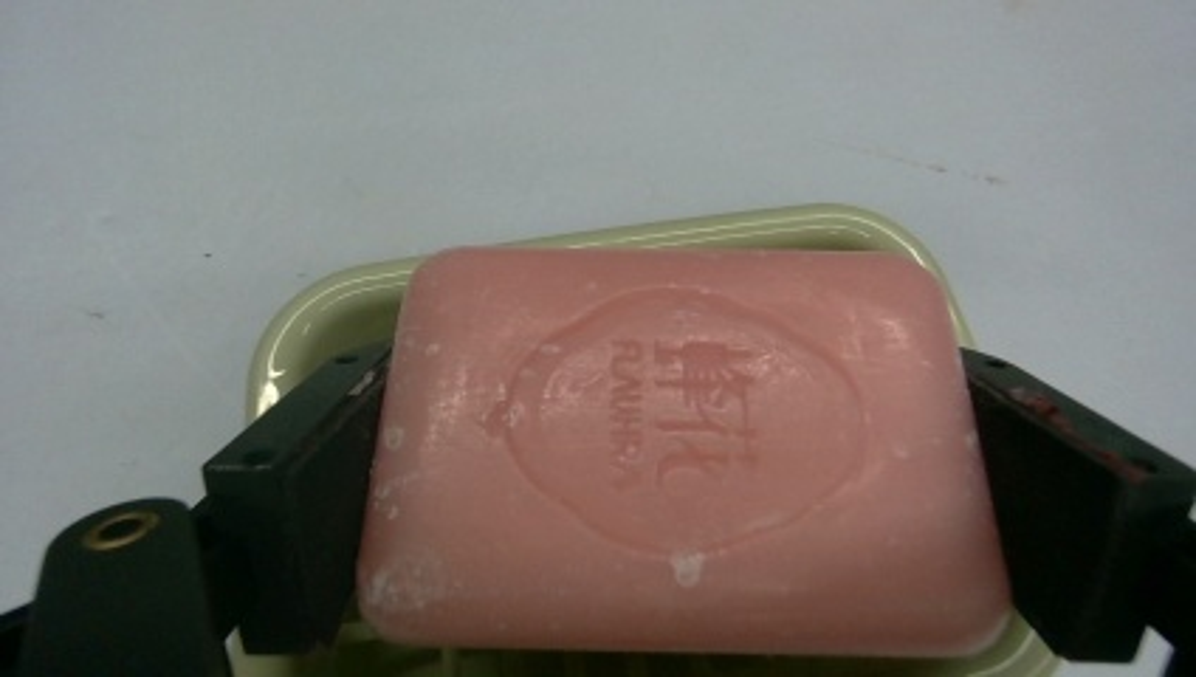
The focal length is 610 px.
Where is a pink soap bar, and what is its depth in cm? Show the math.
Location: (678, 469)
Edges: (378, 445), (976, 455)
Size in the image = sqrt((976 - 378)^2 + (455 - 445)^2) = 598 px
True size: about 7.2 cm
Depth = focal length * true size / size in the image = 610 * 7.2 / 598 = 7.3 cm
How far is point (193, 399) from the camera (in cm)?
12.9
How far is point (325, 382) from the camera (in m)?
0.079
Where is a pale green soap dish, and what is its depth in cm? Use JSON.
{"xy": [337, 317], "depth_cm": 10.4}
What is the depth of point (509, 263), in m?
0.082
